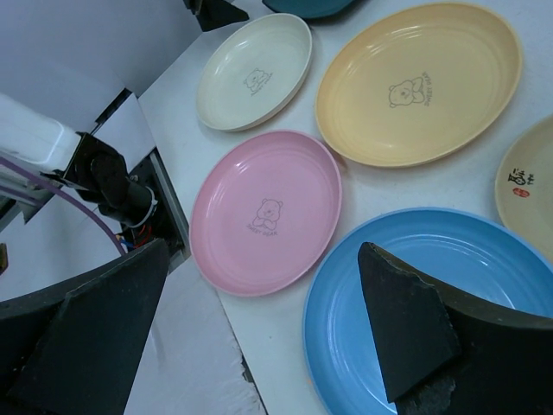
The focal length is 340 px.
Camera distance of the point at [261, 325]?
Roughly 0.356 m from the viewpoint.
Where along the depth axis is the point at [472, 14], counting from the camera?
I'd say 0.341 m.
Can you tell how far the point at [234, 169] is from the camera?
Roughly 0.443 m from the viewpoint.
Work out which of the point at [222, 73] and the point at [57, 172] is closer to the camera.
It looks like the point at [57, 172] is nearer.
Need depth of the point at [186, 391] from the camera.
That's 0.374 m.
Judging from the image, how far is the point at [261, 325] from the point at [57, 172]?
Looks like 0.289 m.
How far does the camera sit from the point at [298, 242]?
0.364 m, roughly.
How far is the point at [472, 14] away from the point at [298, 242]?
About 0.294 m.
